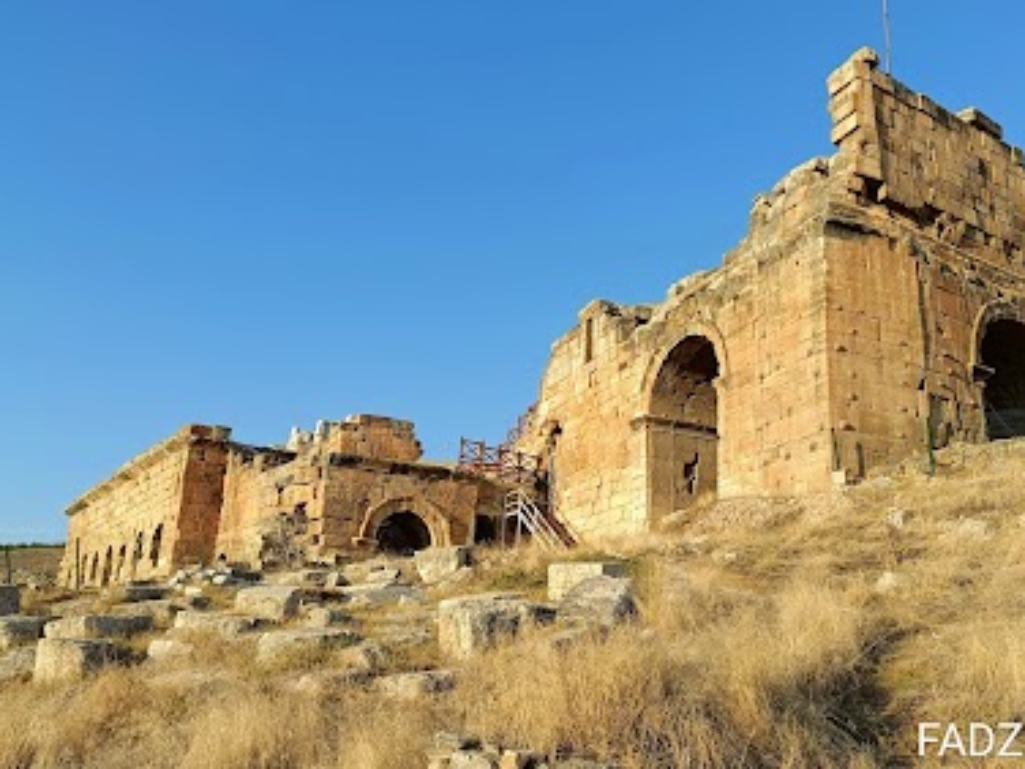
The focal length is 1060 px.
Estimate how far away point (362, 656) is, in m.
6.070
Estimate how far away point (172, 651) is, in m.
6.730
